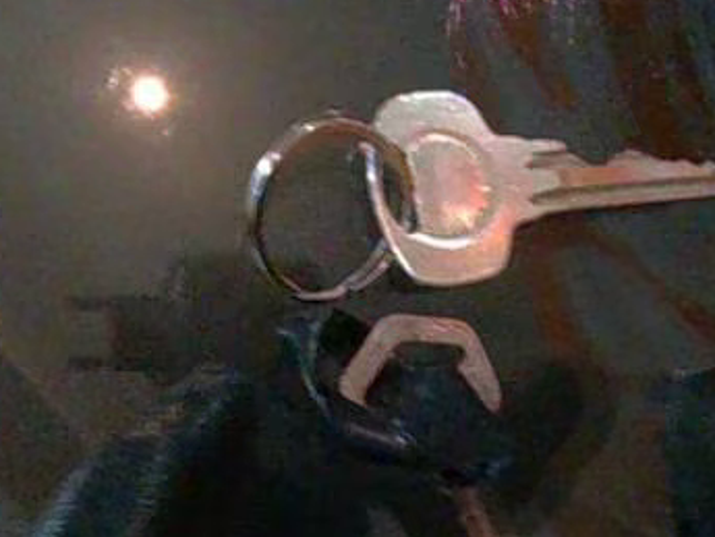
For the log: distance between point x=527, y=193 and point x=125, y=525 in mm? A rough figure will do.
roughly 89 mm

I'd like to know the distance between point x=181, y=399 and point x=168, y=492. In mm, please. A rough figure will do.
roughly 22 mm

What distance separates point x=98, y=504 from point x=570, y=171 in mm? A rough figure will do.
roughly 99 mm

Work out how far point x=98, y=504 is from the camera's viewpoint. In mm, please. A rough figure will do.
roughly 73 mm

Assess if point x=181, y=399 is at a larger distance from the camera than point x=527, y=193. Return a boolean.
false

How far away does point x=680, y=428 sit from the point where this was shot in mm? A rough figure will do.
roughly 92 mm

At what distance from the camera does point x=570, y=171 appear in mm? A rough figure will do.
roughly 143 mm

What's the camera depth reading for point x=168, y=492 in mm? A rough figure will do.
roughly 74 mm

